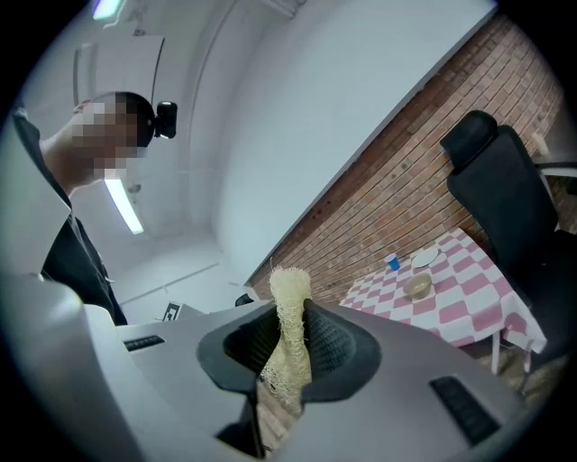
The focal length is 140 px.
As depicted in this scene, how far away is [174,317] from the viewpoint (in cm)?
14.6

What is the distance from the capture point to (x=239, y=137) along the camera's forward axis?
4.537ft

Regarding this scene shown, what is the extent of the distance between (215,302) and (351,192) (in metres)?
2.94

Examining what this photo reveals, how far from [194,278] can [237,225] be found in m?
1.64

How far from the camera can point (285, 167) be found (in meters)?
1.06

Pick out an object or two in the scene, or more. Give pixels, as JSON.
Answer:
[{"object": "pale loofah scrubber", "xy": [290, 299]}]

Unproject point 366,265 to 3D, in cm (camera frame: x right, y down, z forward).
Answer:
(58.7, 24.5, 95.3)

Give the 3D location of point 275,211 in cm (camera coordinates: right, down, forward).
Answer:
(-14.2, -21.6, 130.5)

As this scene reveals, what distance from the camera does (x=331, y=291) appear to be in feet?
4.17

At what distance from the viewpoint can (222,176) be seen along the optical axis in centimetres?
196.9

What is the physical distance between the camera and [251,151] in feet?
4.27

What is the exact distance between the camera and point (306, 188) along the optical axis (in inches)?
38.42

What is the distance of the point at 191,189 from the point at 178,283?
186.0 centimetres

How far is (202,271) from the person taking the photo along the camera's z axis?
2.59 m

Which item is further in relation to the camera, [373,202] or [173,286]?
[173,286]

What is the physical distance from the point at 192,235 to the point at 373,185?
3.67 meters

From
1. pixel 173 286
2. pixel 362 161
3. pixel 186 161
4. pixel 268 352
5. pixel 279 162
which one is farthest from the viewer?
pixel 173 286

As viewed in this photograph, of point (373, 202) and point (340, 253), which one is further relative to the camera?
point (340, 253)
